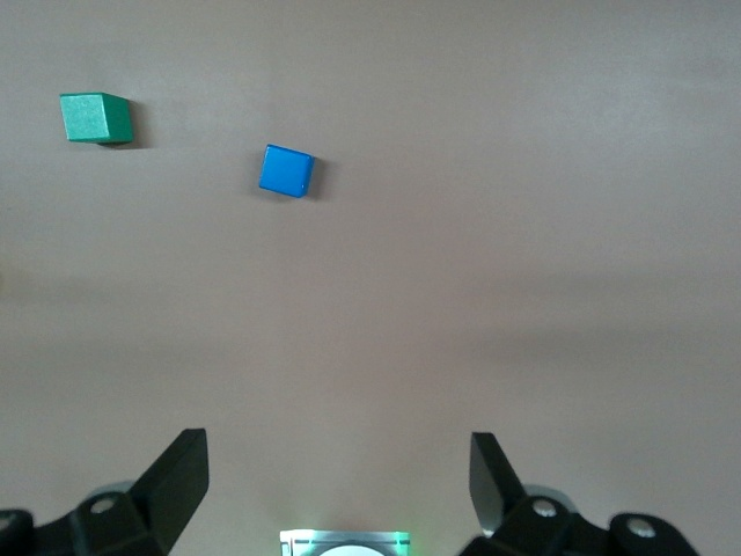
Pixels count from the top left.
<question>Grasp planning: width of the blue block near (x=286, y=168)?</question>
<answer>0.054 m</answer>
<question>The green block near (x=96, y=116) from the blue block near (x=286, y=168), distance?</question>
<answer>0.218 m</answer>
